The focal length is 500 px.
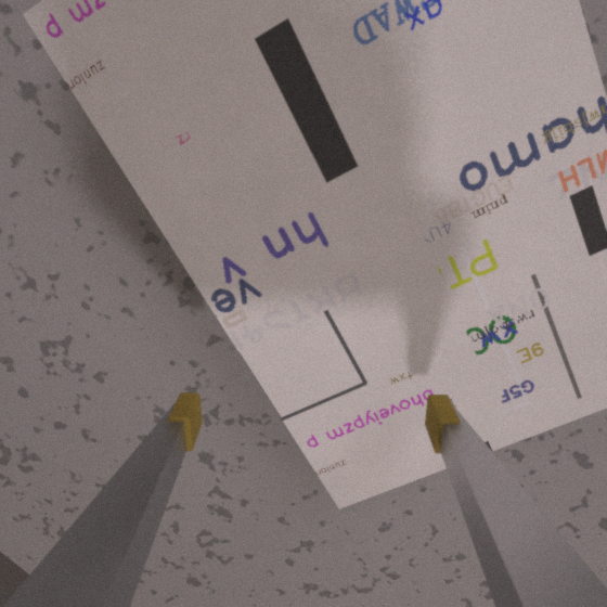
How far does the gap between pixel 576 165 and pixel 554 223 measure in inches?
0.68

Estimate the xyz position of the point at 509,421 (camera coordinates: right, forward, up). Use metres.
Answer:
(0.073, 0.176, -0.042)

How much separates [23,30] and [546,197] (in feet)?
0.57

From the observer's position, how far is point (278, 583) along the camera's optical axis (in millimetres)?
249

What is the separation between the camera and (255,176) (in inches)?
5.78

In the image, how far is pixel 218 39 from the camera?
134 mm

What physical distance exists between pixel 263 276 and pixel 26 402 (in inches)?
5.13

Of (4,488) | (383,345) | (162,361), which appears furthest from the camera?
(4,488)

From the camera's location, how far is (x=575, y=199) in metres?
0.15

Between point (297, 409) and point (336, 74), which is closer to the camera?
point (336, 74)

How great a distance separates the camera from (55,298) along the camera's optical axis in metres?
0.19

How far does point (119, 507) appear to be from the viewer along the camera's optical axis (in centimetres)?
10.9

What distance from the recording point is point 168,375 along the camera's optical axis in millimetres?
206

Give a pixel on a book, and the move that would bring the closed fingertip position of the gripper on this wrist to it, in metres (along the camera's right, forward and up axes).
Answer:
(370, 204), offset (0.017, -0.006, 0.063)

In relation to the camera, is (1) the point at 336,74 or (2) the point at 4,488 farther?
(2) the point at 4,488

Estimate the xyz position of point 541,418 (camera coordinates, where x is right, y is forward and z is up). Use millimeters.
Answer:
(84, 175, -41)

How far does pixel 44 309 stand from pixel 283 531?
0.15 metres

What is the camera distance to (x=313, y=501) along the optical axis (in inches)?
9.00
